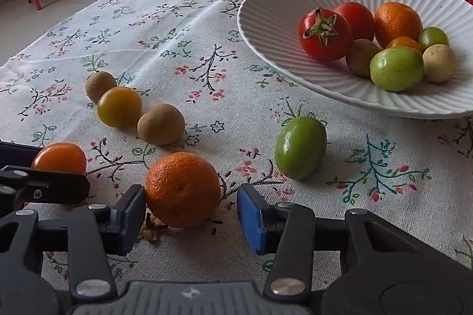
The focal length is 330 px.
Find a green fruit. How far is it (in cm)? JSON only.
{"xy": [301, 147], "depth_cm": 15.4}
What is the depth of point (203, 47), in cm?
26.9
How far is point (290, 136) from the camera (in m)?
0.16
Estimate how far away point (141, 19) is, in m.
0.34
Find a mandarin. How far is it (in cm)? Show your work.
Location: (182, 188)
Endpoints: (177, 152), (188, 227)
Size in the image = sqrt((188 - 177)^2 + (227 - 152)^2) = 76 px
True size ≈ 3.5 cm
Depth = focal length * true size / size in the image = 330 * 3.5 / 76 = 15.2 cm
